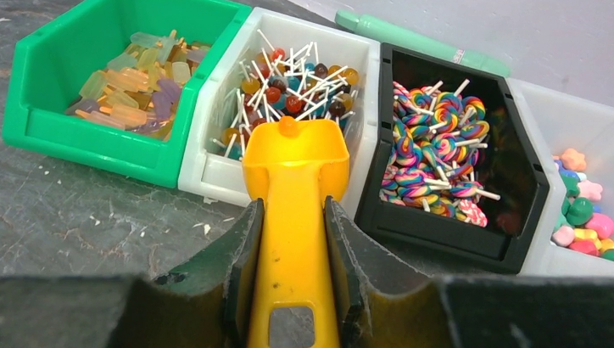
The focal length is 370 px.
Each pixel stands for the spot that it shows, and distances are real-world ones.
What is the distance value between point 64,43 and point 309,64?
19.4cm

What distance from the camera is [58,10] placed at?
0.399 meters

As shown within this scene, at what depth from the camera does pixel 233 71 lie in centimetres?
26.6

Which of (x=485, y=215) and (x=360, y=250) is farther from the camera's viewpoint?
(x=485, y=215)

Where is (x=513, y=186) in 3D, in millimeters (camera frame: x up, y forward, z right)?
(-9, 273, 153)

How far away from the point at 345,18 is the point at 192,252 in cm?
38.3

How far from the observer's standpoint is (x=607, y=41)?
400 millimetres

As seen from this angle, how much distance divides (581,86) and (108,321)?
21.24 inches

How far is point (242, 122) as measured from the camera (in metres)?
0.291

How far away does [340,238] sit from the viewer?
105 millimetres

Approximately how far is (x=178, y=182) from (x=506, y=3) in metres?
0.424

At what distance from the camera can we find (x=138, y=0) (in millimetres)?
322

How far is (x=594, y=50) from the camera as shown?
1.345ft

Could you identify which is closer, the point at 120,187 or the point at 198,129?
the point at 198,129

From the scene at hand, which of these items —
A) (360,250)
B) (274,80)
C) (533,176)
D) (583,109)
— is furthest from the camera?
(583,109)

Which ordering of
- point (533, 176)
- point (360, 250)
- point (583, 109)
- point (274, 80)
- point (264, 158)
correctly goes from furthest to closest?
point (583, 109) > point (274, 80) > point (533, 176) > point (264, 158) > point (360, 250)

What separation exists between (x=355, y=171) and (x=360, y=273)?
0.164 metres

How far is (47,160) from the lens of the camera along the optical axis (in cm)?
26.7

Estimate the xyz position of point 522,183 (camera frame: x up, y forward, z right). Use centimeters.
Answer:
(-0.7, 26.3, 15.3)

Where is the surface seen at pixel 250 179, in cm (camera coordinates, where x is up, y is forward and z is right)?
(-0.3, 18.7, -2.9)

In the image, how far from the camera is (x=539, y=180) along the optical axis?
9.76 inches

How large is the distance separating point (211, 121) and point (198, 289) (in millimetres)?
188

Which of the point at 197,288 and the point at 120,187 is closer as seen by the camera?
the point at 197,288
